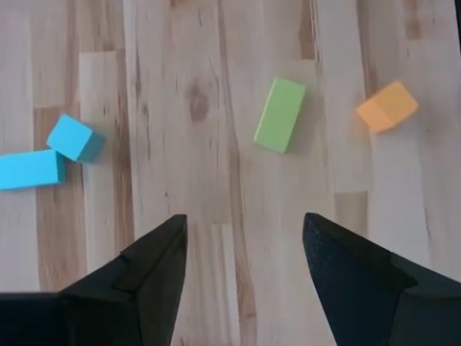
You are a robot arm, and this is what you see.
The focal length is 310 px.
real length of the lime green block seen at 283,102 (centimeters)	6.2
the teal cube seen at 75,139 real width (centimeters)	4.2
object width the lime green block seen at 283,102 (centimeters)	2.9
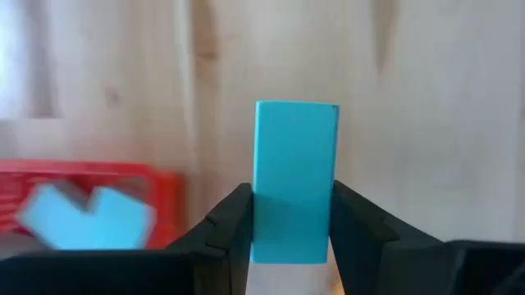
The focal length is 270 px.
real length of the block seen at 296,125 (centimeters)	5.6
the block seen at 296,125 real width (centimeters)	2.7
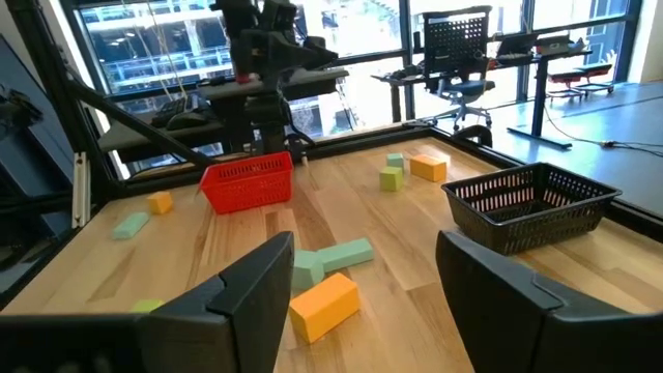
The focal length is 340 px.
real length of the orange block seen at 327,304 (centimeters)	6.7
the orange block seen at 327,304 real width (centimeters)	3.9
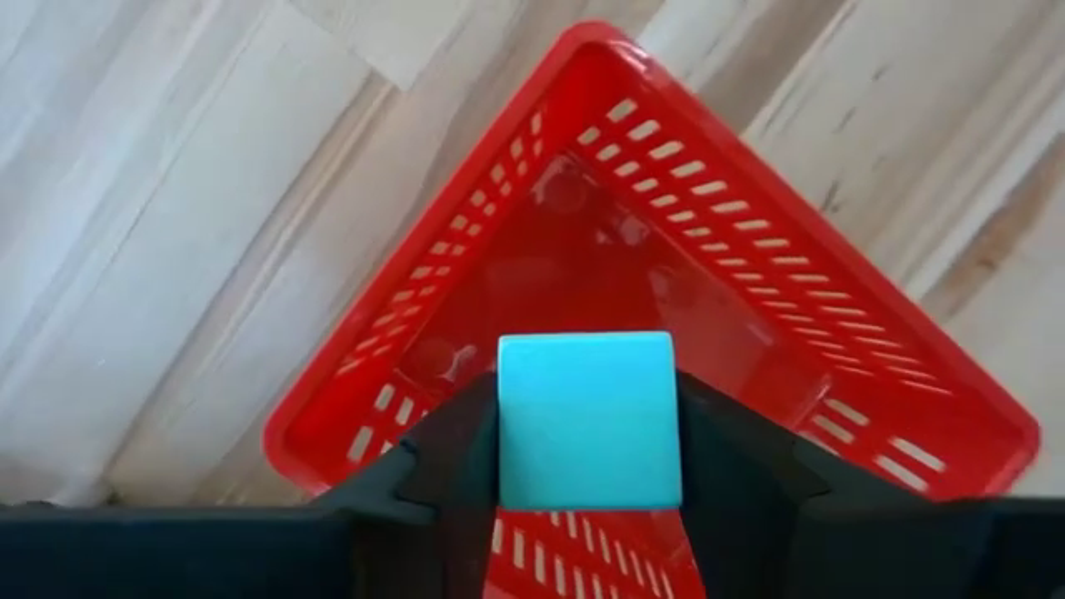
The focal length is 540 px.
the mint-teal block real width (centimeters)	2.9
